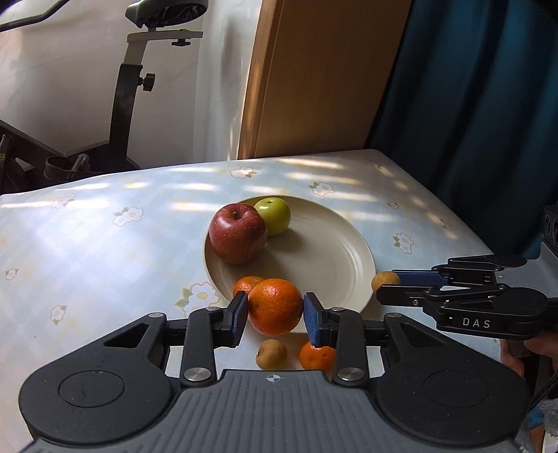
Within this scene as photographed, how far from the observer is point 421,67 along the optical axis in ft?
1.51

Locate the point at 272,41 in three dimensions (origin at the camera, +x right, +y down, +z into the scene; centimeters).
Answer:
(-0.2, -33.2, 35.4)

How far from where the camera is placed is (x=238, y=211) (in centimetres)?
27.1

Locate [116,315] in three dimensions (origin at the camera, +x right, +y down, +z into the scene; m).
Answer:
(-0.159, 0.081, 0.220)

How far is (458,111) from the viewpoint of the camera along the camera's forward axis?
1.471 ft

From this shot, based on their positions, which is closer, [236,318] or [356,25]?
[236,318]

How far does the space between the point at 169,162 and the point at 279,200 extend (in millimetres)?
910

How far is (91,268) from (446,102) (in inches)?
29.73

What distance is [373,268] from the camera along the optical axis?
29.1cm

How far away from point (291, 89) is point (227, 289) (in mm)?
384

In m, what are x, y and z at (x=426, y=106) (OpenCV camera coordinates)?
(0.381, -0.323, 0.511)

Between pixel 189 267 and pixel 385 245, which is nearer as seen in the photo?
pixel 189 267

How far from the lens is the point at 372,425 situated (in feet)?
0.14

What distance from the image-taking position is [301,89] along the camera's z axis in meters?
0.44

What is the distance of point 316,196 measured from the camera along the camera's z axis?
0.42m

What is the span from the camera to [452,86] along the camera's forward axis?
432 mm

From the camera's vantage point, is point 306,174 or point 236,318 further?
point 306,174

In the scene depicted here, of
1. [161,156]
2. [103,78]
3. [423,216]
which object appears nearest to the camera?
[423,216]

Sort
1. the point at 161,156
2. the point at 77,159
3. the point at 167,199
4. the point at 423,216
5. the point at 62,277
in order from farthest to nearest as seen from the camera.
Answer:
the point at 161,156
the point at 77,159
the point at 423,216
the point at 167,199
the point at 62,277

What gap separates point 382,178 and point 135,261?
1.604 feet

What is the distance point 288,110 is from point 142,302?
1.389 feet

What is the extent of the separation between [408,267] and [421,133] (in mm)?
418

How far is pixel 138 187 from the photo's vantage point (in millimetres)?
365
